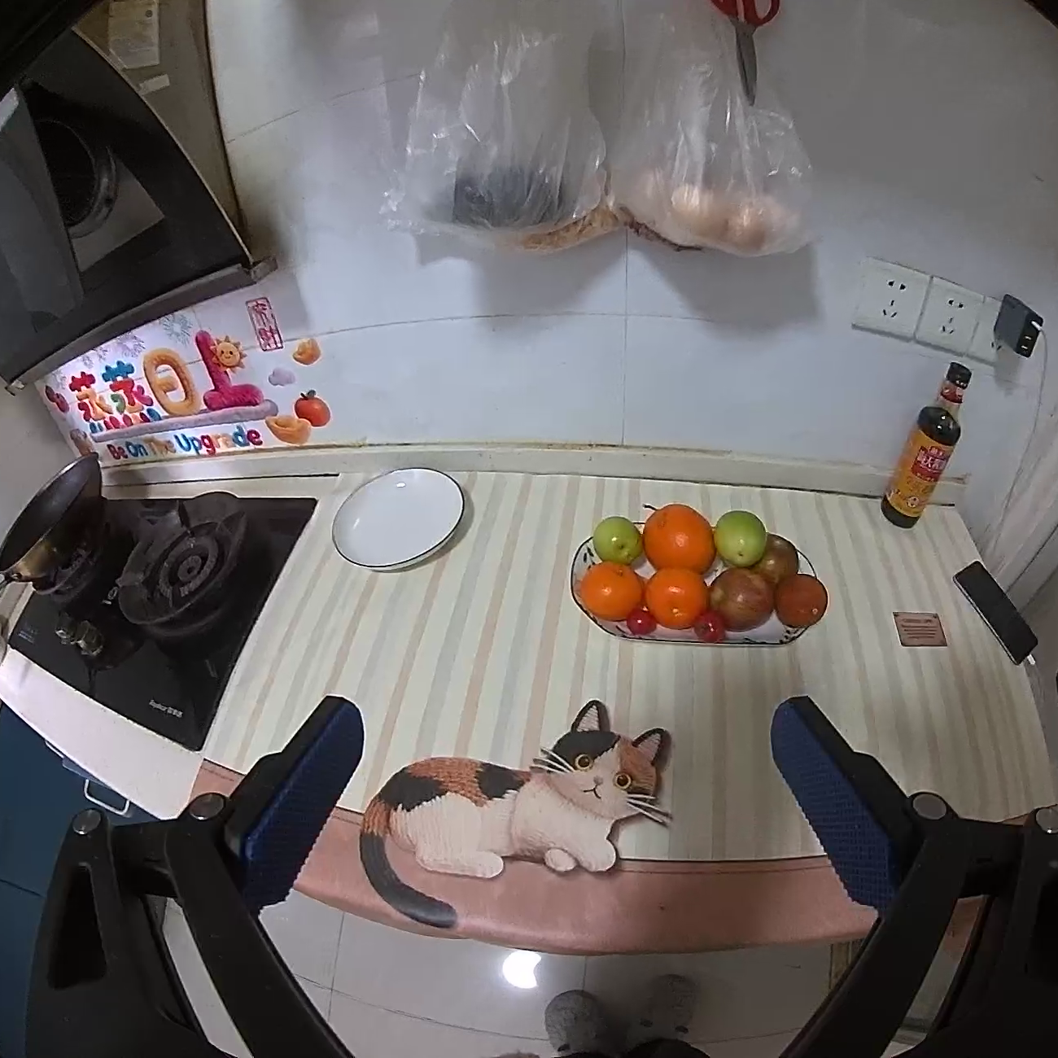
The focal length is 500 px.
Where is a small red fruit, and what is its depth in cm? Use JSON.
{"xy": [712, 630], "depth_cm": 44.7}
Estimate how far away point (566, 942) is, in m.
0.313
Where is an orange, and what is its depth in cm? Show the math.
Position in the image: (675, 534)
Edge pixels: (642, 534), (713, 541)
Apparent span = sqrt((713 - 642)^2 + (541 - 534)^2) = 71 px
Physical span: about 7.3 cm
Distance = focal length * physical span / apparent span = 500 * 7.3 / 71 = 51.4 cm
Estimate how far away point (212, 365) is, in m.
0.570
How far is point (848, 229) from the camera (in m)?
0.371
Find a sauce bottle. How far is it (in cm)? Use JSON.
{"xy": [929, 449], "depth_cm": 48.9}
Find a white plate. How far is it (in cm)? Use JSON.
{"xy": [400, 516], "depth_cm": 62.3}
